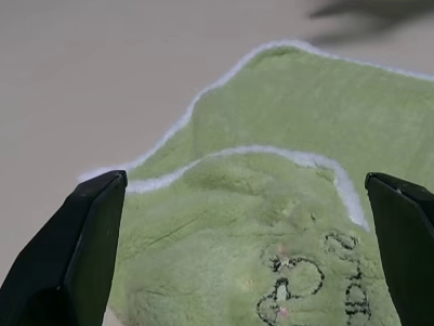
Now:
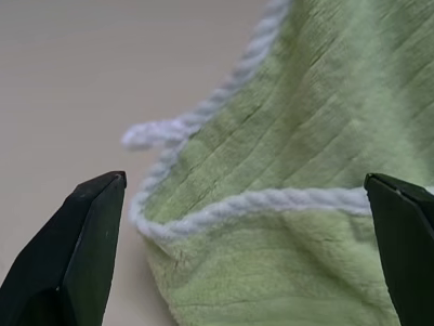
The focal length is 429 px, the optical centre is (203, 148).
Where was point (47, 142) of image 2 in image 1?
out of view
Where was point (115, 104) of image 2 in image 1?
[45, 36]
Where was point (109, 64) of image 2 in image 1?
[38, 9]
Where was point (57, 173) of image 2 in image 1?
[3, 90]
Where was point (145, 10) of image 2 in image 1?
out of view
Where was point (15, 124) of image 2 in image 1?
out of view
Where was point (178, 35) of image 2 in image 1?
out of view
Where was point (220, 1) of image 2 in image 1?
out of view
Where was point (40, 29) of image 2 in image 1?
out of view
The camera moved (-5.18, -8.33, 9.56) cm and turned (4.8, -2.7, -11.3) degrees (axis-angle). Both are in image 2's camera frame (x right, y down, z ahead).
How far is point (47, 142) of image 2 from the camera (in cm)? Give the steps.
Same point in image 1: out of view, so can't triangulate
Depth ≈ 41.3 cm
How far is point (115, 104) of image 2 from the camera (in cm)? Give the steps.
Same point in image 1: (45, 36)
Lens distortion: small
With the camera's turn undone = (45, 36) rotated by (-4.8, 2.7, 11.3) degrees = (91, 49)
Parallax in y = 49 - 104 = -55 px
Pixels from centre = 49 - 148 = -99 px
Depth = (focal length × move down - pixels from centre × move ahead) / parallax = (429 × (-8.33) - (-99) × 9.56) / (-55) = (-3573.57 - (-946.44)) / (-55) = -2627.13 / (-55) = 47.8 cm
